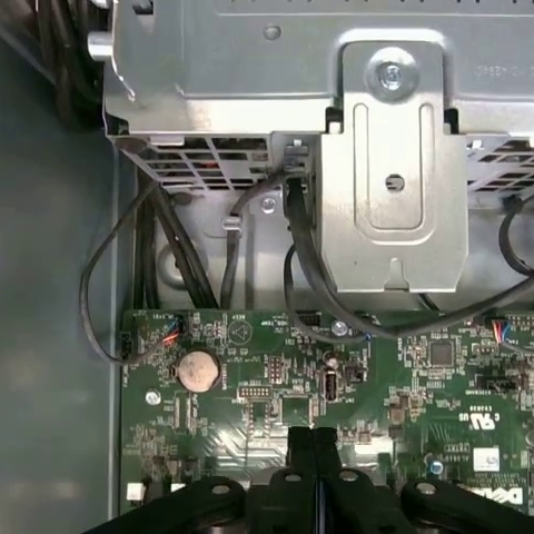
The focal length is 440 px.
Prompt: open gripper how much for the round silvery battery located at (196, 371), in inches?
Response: 0.8

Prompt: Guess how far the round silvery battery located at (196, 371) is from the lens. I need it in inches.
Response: 8.5

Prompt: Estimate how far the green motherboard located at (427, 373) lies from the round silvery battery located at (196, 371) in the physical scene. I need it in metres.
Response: 0.116

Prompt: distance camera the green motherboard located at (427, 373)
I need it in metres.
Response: 0.223

